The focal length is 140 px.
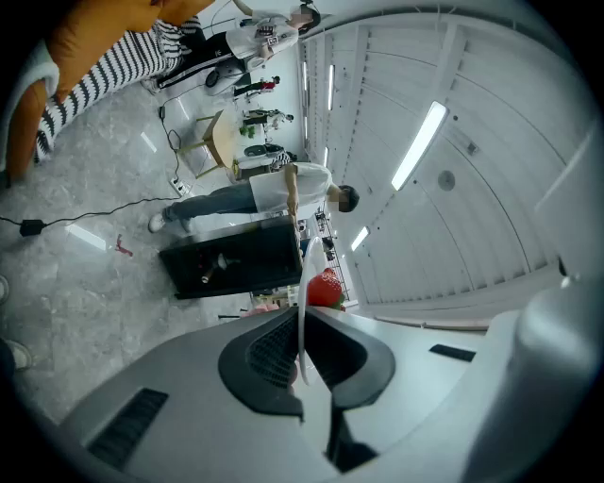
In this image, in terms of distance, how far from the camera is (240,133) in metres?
1.657

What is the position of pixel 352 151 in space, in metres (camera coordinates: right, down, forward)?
(1.304, -2.195, 3.135)

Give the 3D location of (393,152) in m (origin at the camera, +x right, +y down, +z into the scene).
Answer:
(1.518, -1.421, 1.886)

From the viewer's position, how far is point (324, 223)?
17.185 ft

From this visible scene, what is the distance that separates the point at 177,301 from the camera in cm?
85.8

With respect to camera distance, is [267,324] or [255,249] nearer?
[267,324]

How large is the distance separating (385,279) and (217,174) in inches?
152.54

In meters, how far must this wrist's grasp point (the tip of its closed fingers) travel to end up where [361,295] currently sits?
4.745

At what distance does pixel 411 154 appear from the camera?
121.9cm

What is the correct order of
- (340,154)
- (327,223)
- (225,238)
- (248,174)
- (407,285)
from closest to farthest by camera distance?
(225,238), (407,285), (248,174), (340,154), (327,223)

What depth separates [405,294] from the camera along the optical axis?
2.255 m

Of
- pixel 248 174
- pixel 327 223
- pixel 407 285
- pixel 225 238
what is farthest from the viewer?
pixel 327 223

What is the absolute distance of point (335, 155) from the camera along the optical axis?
4.093 meters

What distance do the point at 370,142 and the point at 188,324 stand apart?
3800 millimetres

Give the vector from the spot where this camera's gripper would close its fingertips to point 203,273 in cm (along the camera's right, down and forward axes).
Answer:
(-74.2, 20.7, 83.6)

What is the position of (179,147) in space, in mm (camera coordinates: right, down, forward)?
(-1256, -953, 1067)

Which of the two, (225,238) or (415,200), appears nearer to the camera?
(225,238)

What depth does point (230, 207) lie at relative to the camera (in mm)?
935

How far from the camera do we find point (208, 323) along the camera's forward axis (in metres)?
1.134

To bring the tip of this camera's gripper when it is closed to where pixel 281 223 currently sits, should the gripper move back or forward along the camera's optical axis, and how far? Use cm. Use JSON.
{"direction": "forward", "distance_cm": 75.6}

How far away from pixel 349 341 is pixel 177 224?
1483 millimetres

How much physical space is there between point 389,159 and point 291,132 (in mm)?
4383

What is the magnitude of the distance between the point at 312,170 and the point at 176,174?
4.199 ft

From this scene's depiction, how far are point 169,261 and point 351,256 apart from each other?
4598 mm

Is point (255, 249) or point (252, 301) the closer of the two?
point (255, 249)

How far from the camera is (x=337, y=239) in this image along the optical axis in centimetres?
496.7

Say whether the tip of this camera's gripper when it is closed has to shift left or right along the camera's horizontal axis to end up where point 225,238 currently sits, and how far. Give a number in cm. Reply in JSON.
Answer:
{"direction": "left", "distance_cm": 46.5}
